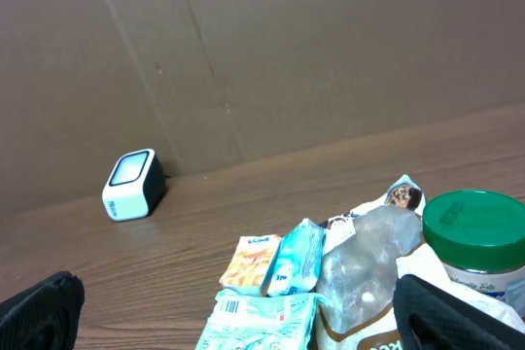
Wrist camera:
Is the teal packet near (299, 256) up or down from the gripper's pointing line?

To aim directly at the teal packet near (299, 256), the end effector must shift, in its own frame, down.

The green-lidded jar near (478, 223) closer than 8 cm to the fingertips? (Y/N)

N

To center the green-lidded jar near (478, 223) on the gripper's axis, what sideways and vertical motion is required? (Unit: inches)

You'd move 6.4 in to the right and 2.0 in down.

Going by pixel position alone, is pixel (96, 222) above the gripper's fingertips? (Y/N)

Y.

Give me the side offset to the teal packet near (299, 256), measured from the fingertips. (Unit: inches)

I'd say 2.1 in to the right.

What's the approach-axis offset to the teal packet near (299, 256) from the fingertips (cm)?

Around 17.3 cm to go.

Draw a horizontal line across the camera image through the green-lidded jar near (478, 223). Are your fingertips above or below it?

In the camera image, the fingertips are below the green-lidded jar near (478, 223).

